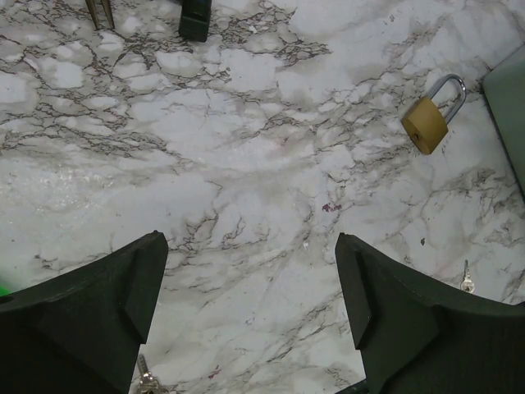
A graduated filter darkens the photo progressively toward its top edge. Which of the key at (469, 285) or the brass padlock at (423, 122) gets darkened more?
=> the brass padlock
If the key at (469, 285) were moved across to the opposite side of the gripper, which way would it go in the image, right or left?
=> left
Hooking the brass padlock at (423, 122) and towing it leftward across the picture would take it which way, away from the centre or toward the centre?
=> toward the centre
